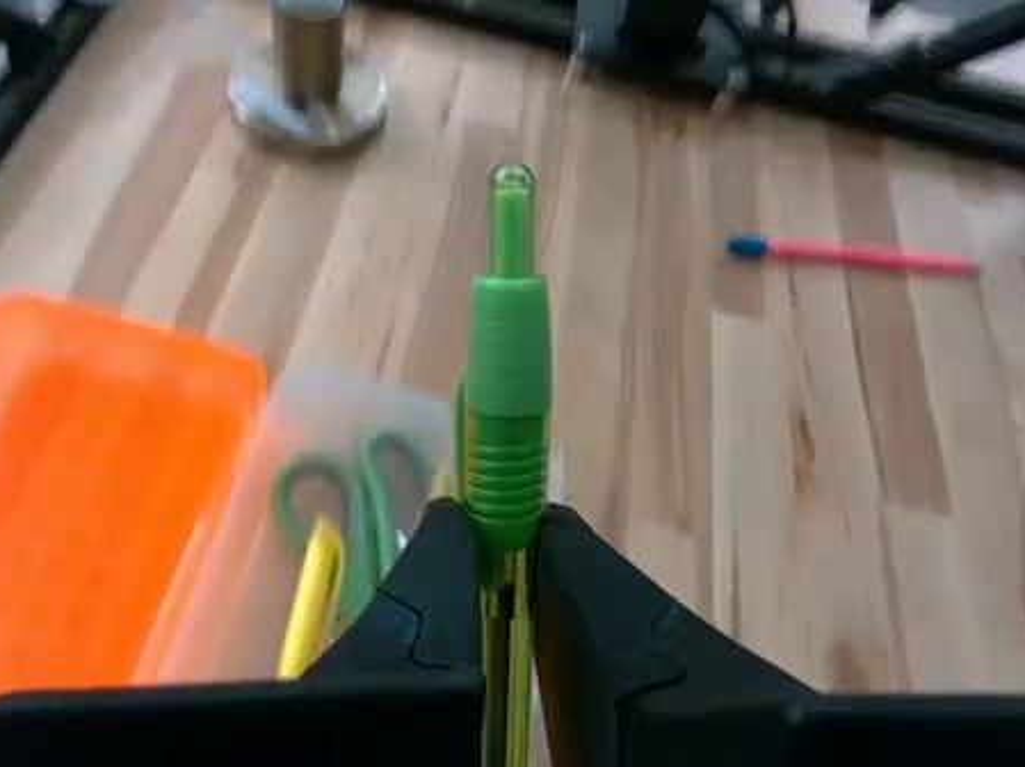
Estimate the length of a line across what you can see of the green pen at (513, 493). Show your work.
Physical size ≈ 1.1 cm
Edges: (459, 493), (544, 493)
Apparent size = 544 − 459 = 85 px
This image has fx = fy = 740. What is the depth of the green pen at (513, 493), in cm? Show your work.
Depth = focal length × physical size ÷ apparent size = 740 × 1.1 ÷ 85 = 9.6 cm
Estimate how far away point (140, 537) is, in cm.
31.4
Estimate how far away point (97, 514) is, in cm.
31.6
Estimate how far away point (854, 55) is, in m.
0.532
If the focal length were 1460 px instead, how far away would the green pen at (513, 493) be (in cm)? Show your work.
Depth = focal length × physical size ÷ apparent size = 1460 × 1.1 ÷ 85 = 18.9 cm
